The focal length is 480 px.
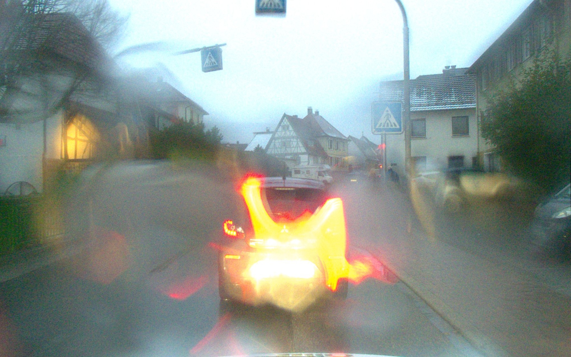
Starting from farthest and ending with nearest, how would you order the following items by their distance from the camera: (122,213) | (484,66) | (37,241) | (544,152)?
(484,66) → (122,213) → (544,152) → (37,241)

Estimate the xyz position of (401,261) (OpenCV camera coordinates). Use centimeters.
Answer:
(195, 143, 843)

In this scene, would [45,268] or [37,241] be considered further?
[37,241]

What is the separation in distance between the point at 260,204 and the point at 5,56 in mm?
9073

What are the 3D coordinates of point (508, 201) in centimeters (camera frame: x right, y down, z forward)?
(755, 87, 1666)

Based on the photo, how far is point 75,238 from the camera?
10672 mm

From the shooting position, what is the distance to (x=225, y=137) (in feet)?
103

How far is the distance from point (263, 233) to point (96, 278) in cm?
313

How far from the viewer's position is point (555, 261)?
304 inches

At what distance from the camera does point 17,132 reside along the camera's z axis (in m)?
23.9

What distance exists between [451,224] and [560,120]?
4145 mm

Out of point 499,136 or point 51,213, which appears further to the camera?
point 499,136

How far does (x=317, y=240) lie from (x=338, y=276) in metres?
0.46

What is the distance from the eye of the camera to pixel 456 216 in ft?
52.6

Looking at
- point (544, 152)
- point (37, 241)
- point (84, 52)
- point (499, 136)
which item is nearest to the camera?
point (37, 241)

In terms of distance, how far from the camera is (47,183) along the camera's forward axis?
23.6 meters

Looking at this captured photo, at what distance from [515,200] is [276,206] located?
1363 cm

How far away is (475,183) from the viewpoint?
16690 mm

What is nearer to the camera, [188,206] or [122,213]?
[122,213]

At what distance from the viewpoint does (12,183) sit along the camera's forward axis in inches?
935

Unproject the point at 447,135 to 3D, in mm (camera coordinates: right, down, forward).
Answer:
(11797, -2856, 36116)

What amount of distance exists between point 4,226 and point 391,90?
3483 centimetres

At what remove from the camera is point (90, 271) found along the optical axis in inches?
293
